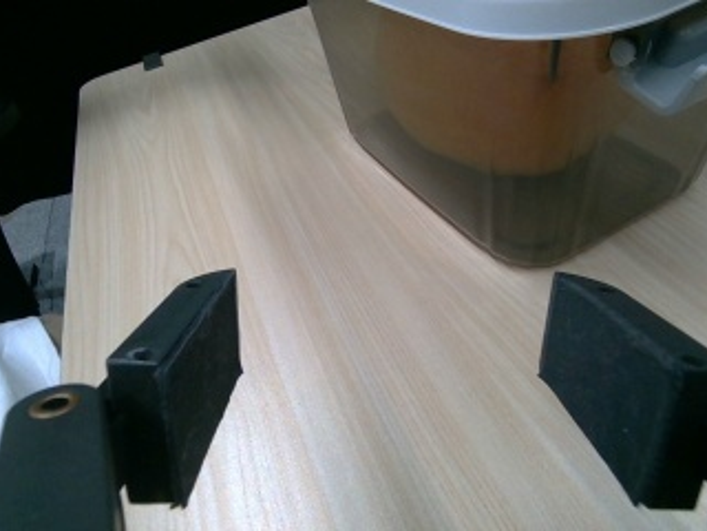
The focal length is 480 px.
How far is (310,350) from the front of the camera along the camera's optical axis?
0.225 meters

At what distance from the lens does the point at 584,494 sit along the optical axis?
0.163m

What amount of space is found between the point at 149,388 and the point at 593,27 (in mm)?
143

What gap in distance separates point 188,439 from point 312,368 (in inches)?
5.72

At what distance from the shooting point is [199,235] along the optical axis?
302mm

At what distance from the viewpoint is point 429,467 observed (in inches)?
7.02

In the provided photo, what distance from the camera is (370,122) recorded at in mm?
295

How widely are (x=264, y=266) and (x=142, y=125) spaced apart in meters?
0.249

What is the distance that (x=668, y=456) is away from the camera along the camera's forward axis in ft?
0.233

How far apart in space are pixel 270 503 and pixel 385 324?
9.1cm

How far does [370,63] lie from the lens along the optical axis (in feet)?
0.822

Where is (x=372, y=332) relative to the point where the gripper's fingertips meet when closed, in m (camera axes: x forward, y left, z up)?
(0.113, -0.002, -0.025)

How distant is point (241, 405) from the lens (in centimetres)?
21.1

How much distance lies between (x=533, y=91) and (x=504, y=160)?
3.6cm

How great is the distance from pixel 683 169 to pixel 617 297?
0.189 metres

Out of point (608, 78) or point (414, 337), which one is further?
point (414, 337)

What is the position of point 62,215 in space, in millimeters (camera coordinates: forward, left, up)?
(1624, 1000, 171)

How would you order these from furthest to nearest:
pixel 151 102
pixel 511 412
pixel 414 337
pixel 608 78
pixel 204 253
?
pixel 151 102 → pixel 204 253 → pixel 414 337 → pixel 511 412 → pixel 608 78

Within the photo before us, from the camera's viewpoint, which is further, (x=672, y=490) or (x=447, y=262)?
(x=447, y=262)

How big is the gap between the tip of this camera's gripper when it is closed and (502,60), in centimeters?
9.9

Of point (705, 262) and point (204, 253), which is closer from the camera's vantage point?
point (705, 262)

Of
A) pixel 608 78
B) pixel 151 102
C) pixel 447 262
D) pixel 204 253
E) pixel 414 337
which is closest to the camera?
pixel 608 78

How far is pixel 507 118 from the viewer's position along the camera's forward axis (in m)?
0.177

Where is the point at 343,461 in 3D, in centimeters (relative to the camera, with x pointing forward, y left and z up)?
(18.6, 0.4, -7.6)

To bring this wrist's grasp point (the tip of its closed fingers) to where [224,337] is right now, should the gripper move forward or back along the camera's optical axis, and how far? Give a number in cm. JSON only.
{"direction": "back", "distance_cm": 2.2}

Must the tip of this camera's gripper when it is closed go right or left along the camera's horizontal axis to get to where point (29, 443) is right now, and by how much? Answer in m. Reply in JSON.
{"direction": "left", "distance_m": 0.045}

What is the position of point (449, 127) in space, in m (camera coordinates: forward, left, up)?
(0.212, -0.042, 0.061)
